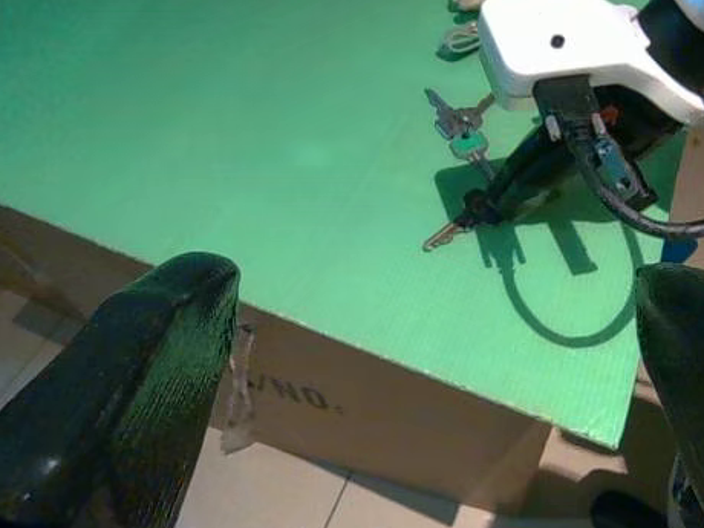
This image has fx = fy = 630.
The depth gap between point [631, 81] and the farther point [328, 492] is 57.2 cm.
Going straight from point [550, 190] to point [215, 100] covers 23.6 cm.
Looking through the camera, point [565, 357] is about 28.5 cm away.
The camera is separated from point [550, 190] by 29.8 cm.
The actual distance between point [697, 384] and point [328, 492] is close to 77.5 cm.
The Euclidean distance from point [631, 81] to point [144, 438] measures 22.5 cm.
